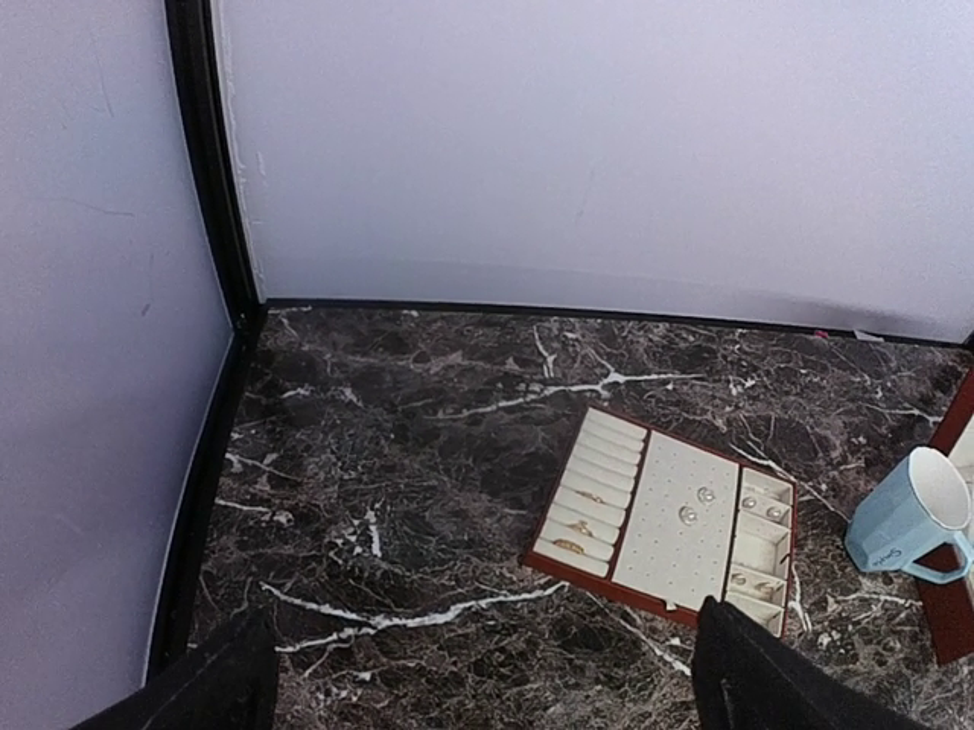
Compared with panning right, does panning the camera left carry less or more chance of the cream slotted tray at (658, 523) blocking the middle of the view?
less
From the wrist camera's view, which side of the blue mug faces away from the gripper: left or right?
right
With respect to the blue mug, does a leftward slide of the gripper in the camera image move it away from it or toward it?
away from it
